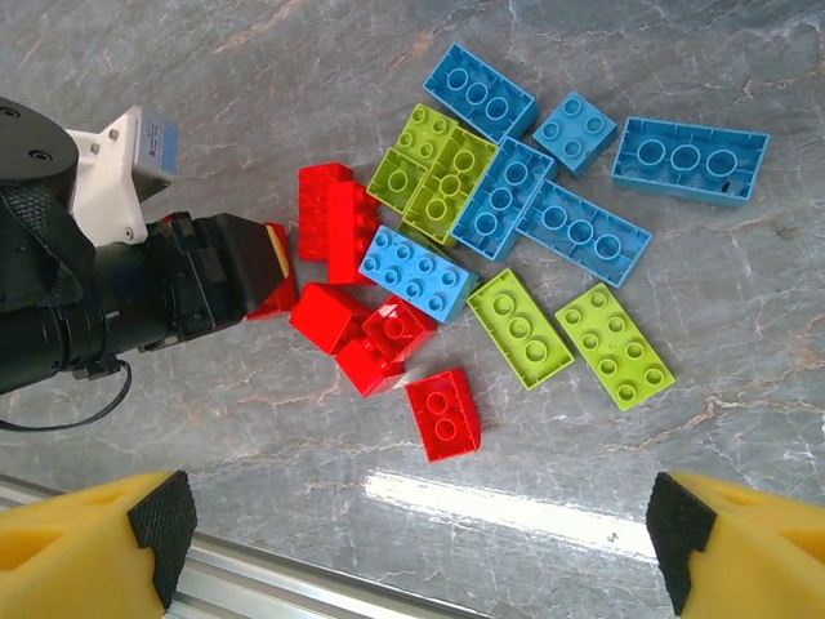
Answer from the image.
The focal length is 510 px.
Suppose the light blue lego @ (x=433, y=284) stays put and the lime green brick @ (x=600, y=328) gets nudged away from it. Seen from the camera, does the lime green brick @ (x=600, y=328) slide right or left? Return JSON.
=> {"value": "right"}
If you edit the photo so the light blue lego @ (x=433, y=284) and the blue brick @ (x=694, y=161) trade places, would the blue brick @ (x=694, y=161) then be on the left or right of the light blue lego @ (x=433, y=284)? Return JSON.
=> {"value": "left"}
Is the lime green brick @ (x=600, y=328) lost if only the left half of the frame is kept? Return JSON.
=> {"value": "yes"}
